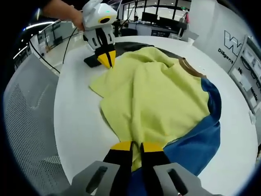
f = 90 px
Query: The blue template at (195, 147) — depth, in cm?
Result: It's about 11 centimeters away.
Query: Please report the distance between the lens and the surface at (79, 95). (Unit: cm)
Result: Close to 17 centimeters.
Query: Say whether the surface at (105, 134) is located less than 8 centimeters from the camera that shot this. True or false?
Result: False
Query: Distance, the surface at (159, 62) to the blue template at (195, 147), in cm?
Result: I'd say 23 centimeters.
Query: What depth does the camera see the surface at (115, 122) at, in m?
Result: The surface at (115, 122) sits about 0.14 meters away.
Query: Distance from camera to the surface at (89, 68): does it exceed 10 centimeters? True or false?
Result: True
